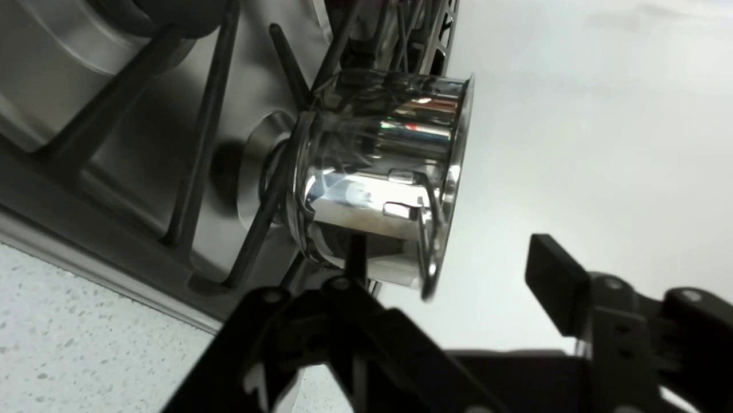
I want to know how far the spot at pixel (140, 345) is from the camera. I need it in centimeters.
23.8

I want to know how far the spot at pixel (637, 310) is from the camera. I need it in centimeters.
10.9

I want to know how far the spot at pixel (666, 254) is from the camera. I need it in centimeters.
58.8

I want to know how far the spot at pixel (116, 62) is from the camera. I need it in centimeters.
21.8

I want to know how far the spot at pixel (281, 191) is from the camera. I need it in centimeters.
27.5

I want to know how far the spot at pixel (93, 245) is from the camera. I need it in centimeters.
15.7

